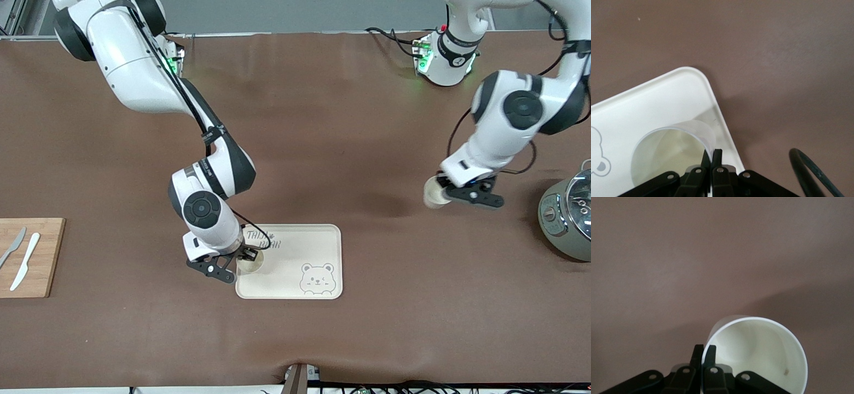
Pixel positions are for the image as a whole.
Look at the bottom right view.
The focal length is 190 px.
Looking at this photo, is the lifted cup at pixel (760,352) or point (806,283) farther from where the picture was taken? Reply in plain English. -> point (806,283)
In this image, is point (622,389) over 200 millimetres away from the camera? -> No.
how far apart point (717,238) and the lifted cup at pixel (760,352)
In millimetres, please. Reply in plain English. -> Approximately 196 millimetres.
